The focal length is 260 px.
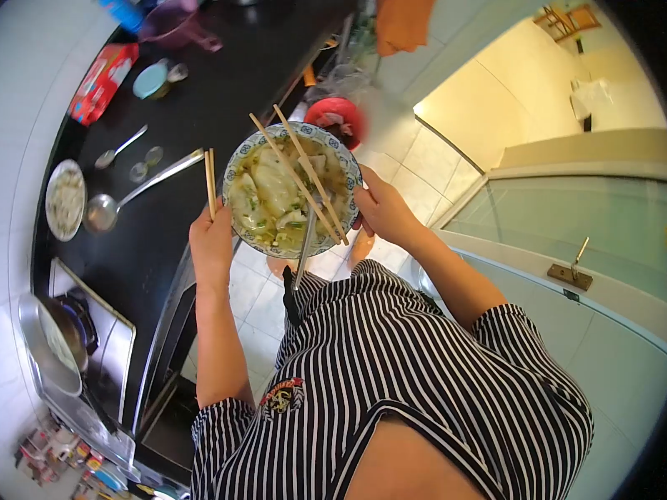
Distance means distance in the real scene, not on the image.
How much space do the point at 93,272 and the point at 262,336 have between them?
1020mm

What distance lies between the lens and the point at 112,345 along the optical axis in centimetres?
47.8

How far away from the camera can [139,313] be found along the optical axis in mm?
488

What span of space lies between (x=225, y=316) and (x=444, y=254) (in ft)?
1.01

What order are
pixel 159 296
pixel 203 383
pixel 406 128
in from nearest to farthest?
pixel 203 383 → pixel 159 296 → pixel 406 128

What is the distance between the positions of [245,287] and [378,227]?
3.608ft

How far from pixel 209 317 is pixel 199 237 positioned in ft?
0.35

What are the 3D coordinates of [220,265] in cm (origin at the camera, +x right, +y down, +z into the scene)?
(-14.1, 1.8, 29.7)

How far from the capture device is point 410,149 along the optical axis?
125.6cm

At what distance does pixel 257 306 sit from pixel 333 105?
1079mm

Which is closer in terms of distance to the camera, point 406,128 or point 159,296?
point 159,296

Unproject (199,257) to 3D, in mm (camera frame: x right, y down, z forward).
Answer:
(-171, 9, 297)

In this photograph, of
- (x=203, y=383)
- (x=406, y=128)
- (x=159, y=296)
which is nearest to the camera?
(x=203, y=383)

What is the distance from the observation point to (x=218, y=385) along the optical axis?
11.41 inches

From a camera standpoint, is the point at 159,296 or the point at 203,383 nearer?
the point at 203,383

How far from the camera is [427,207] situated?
4.350ft

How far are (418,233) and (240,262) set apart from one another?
1.12 metres

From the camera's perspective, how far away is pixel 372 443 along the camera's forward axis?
156mm

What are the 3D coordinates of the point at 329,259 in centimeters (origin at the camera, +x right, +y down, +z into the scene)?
(-2.3, 5.0, 133.3)

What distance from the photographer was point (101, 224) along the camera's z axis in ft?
1.29

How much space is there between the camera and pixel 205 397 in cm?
28.6

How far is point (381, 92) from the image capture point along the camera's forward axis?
40.13 inches
